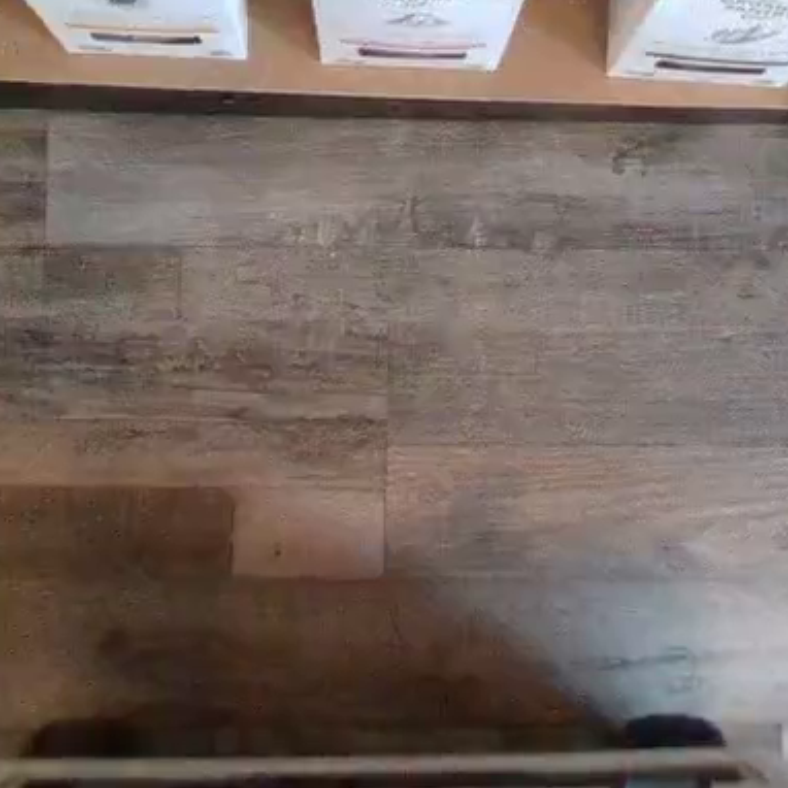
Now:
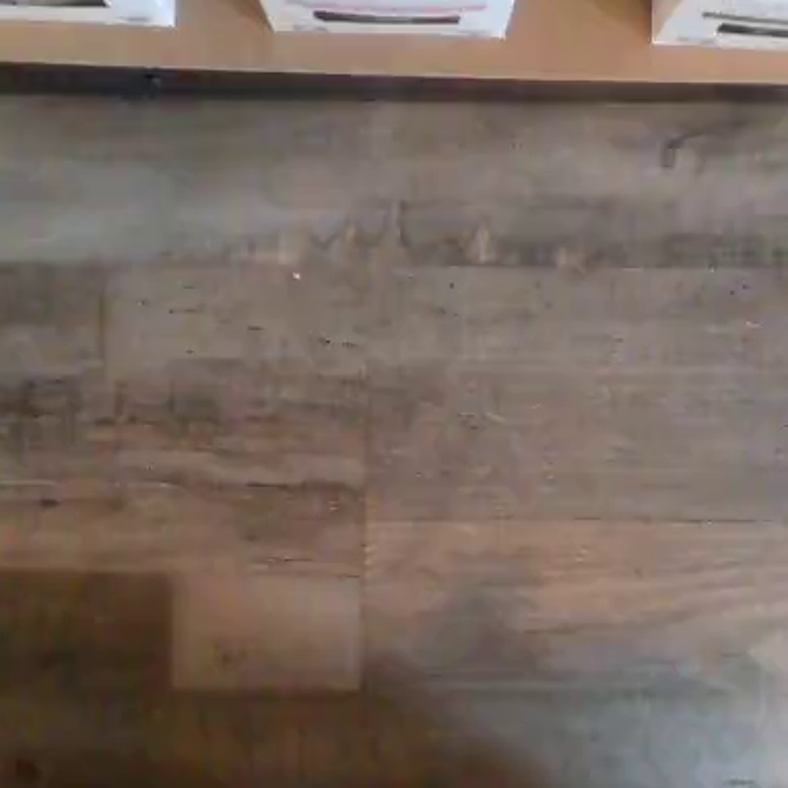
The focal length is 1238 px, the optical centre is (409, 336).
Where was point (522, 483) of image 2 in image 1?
[509, 416]
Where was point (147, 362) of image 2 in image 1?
[215, 321]
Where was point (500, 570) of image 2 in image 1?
[491, 483]
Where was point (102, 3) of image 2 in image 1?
[197, 40]
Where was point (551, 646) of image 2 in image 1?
[532, 542]
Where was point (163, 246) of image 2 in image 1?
[228, 231]
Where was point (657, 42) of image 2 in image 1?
[611, 74]
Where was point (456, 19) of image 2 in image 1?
[463, 55]
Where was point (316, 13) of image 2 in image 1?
[360, 49]
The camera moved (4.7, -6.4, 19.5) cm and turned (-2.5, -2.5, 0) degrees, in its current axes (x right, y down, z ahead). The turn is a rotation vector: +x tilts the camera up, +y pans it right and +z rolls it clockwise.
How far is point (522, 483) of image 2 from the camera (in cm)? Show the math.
Same point in image 1: (509, 416)
Lens distortion: small
Corrected for the turn = (509, 416) rotated by (2.5, 2.5, 0) degrees = (563, 362)
Disparity in y = 362 - 483 = -121 px
Pixels from centre = 362 - 336 = 26 px
Depth = (focal length * move down - pixels from centre * move ahead) / disparity = (1238 * (-6.4) - 26 * 19.5) / (-121) = (-7923.2 - 507) / (-121) = -8430.2 / (-121) = 69.7 cm
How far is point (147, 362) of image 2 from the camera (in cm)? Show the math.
Same point in image 1: (215, 321)
Lens distortion: small
Corrected for the turn = (215, 321) rotated by (2.5, 2.5, 0) degrees = (270, 267)
Disparity in x = 270 - 147 = 123 px
Pixels from centre = 270 - 409 = -139 px
Depth = (focal length * move right - pixels from centre * move ahead) / disparity = (1238 * 4.7 - (-139) * 19.5) / 123 = (5818.6 - (-2710.5)) / 123 = 8529.1 / 123 = 69.3 cm
